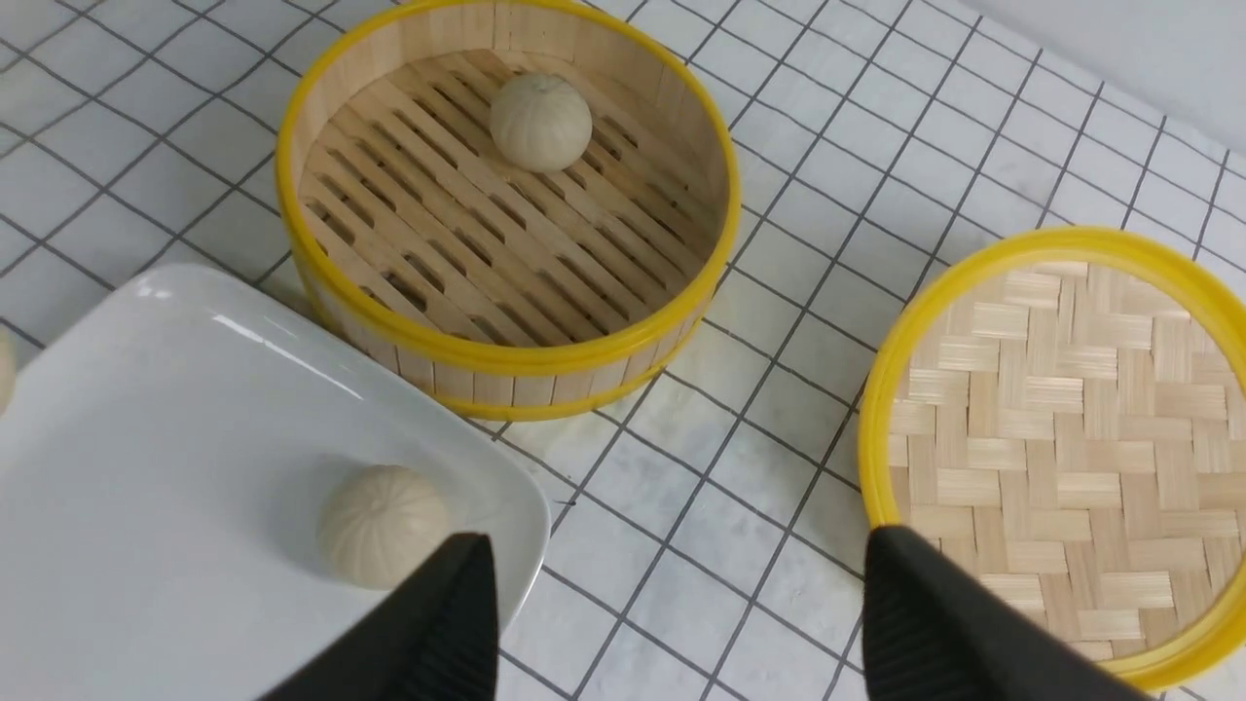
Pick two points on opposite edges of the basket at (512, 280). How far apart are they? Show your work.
Real span ~ 21.2 cm
Edges: (282, 210), (738, 210)
Span in the image = 738 - 282 = 456 px
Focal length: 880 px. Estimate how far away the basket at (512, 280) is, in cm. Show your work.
Distance = focal length * real span / span in the image = 880 * 21.2 / 456 = 40.9 cm
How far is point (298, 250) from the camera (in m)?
0.392
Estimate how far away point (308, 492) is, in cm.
39.6
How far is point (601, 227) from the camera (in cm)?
46.3
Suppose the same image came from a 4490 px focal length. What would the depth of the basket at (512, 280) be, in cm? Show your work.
Distance = focal length * real span / span in the image = 4490 * 21.2 / 456 = 208.7 cm
